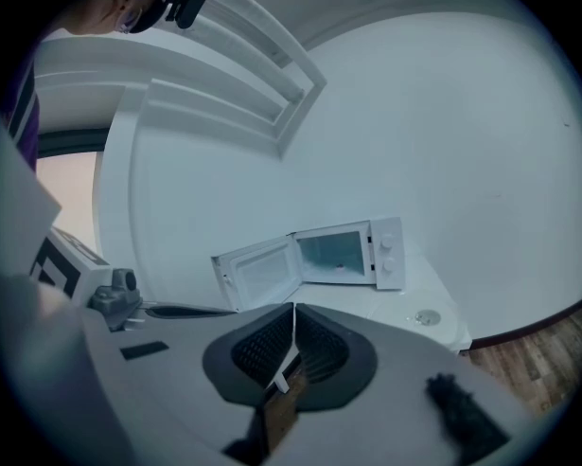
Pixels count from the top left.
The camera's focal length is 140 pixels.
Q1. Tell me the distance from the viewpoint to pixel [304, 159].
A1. Approximately 931 mm.

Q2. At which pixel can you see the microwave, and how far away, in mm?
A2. [346, 256], 758 mm

